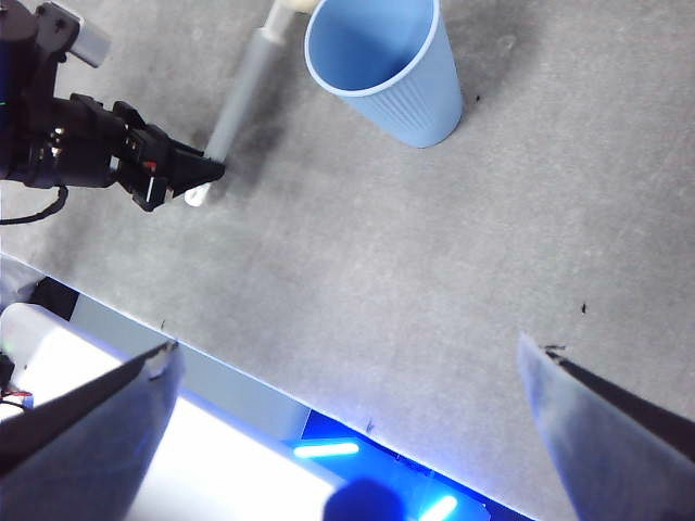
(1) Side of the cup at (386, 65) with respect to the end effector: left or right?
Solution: right
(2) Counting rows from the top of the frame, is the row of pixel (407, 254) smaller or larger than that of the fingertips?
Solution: smaller
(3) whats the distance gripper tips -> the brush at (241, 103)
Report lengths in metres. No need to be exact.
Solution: about 0.37 m
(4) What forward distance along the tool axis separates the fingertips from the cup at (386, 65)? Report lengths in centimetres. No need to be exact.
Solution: about 27 cm
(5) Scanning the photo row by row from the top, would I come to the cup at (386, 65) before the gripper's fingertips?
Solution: yes
